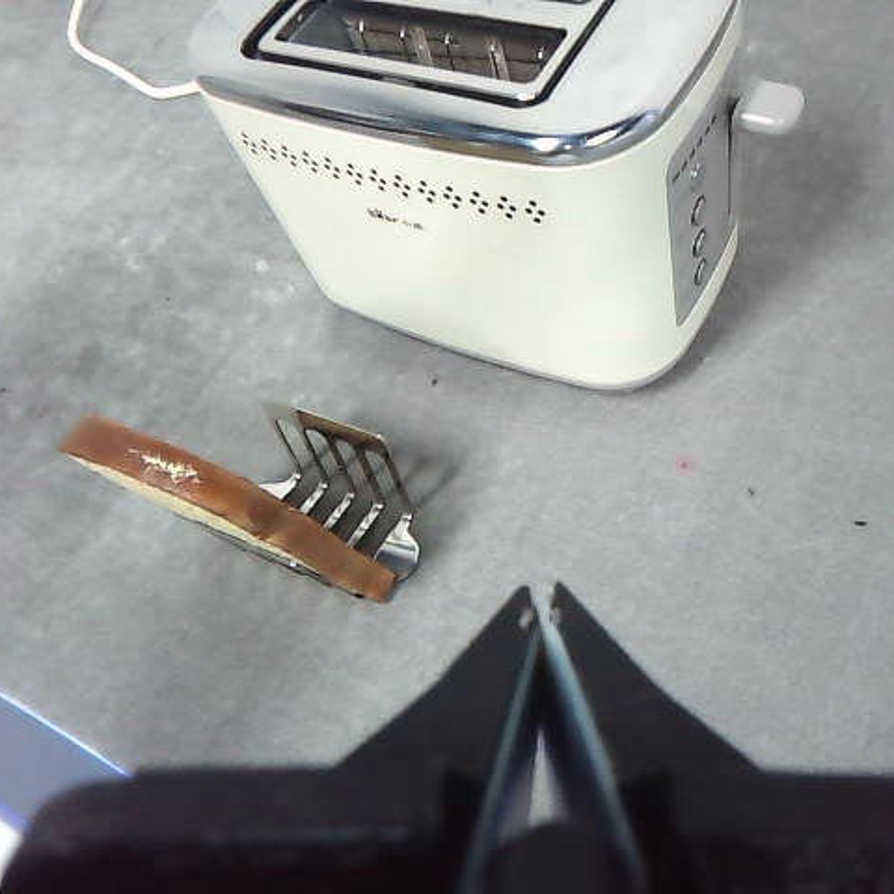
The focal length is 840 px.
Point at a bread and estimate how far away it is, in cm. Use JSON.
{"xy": [202, 492], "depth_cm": 30.2}
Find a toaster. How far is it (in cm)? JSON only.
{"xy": [500, 177], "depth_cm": 34.0}
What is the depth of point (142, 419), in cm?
52.5
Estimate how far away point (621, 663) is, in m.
0.10
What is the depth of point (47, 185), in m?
0.67
